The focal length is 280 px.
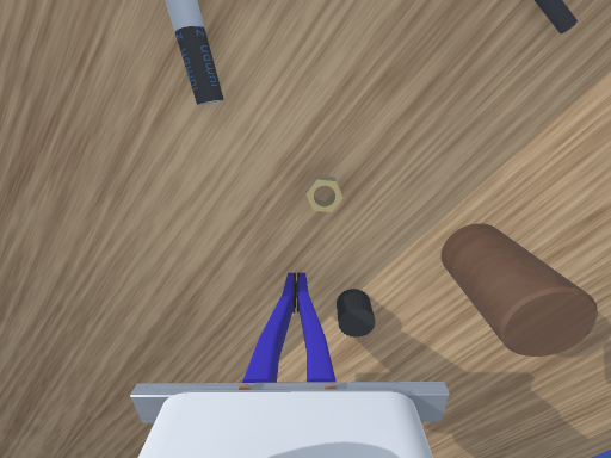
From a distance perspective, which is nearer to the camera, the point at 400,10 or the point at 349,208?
the point at 400,10

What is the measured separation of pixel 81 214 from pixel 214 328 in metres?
0.12

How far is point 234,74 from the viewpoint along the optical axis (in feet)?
0.49

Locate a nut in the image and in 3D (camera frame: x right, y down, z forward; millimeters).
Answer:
(328, 203), at (14, -16, 172)

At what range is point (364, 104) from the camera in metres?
0.15

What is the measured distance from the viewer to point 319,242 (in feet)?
0.62

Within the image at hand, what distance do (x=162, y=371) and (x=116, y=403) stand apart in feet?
0.24

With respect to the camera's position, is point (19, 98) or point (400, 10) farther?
point (19, 98)

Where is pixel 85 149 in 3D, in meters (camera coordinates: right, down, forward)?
(-0.133, -0.048, 0.170)

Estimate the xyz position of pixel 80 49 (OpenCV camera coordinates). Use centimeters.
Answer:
(-11.8, -9.5, 14.8)

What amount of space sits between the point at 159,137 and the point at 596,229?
276 mm

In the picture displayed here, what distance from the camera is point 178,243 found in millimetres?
195

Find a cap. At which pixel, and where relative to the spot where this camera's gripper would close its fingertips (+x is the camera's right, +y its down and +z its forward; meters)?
[355,313], offset (0.039, 0.019, -0.009)

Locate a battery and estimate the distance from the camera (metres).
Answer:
(195, 50), 0.134 metres

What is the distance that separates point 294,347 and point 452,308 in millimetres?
127

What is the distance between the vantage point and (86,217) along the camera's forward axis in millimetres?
189

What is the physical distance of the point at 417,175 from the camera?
169 mm

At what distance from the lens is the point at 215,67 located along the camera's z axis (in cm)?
14.9

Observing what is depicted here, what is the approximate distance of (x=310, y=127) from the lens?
160 millimetres

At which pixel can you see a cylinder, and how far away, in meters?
[518, 292], 0.124 meters
